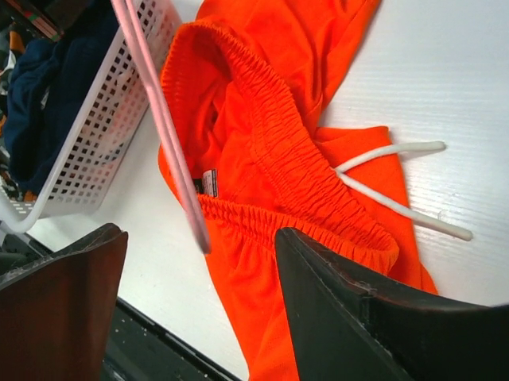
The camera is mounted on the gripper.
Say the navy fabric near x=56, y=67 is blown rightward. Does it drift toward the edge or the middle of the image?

the middle

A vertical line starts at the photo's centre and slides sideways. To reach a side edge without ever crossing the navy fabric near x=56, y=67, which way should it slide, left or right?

right

